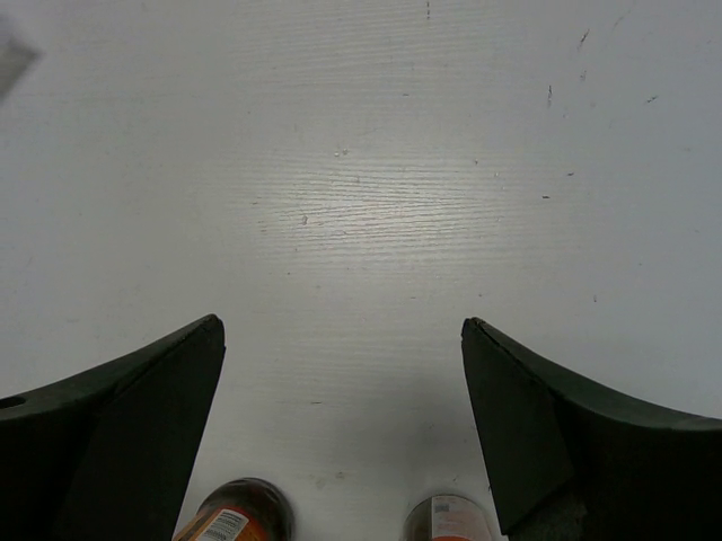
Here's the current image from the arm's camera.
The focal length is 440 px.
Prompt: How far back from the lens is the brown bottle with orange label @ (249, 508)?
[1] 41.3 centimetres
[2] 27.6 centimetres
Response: [2]

